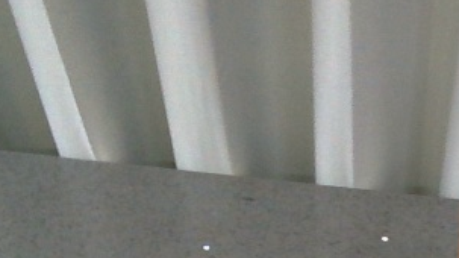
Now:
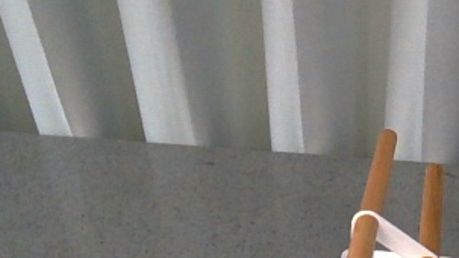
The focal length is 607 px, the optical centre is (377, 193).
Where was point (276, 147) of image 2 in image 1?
[322, 180]
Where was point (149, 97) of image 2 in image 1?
[181, 122]
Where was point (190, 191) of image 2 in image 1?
[227, 235]
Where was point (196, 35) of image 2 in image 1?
[236, 55]
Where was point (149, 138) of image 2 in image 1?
[180, 165]
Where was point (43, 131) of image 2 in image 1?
[63, 153]
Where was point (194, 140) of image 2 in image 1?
[230, 168]
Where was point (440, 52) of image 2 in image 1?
out of view
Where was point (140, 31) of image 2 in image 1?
[173, 50]
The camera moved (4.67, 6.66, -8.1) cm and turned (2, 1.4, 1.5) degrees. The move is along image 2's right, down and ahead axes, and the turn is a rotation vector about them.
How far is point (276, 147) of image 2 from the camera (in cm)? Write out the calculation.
Same point in image 1: (322, 180)
Lens distortion: small
With the camera's turn undone = (322, 180) rotated by (-2, -1.4, -1.5) degrees = (307, 203)
Parallax in y = 203 - 147 = 56 px
Pixels from centre = 203 - 193 = 10 px
Depth = (focal length * move down - pixels from centre * move ahead) / parallax = (607 * 6.66 - 10 * (-8.1)) / 56 = (4042.62 - (-81)) / 56 = 4123.62 / 56 = 73.6 cm
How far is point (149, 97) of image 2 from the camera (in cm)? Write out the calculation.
Same point in image 1: (181, 122)
Lens distortion: small
With the camera's turn undone = (181, 122) rotated by (-2, -1.4, -1.5) degrees = (164, 148)
Parallax in y = 148 - 97 = 51 px
Pixels from centre = 148 - 193 = -45 px
Depth = (focal length * move down - pixels from centre * move ahead) / parallax = (607 * 6.66 - (-45) * (-8.1)) / 51 = (4042.62 - 364.5) / 51 = 3678.12 / 51 = 72.1 cm
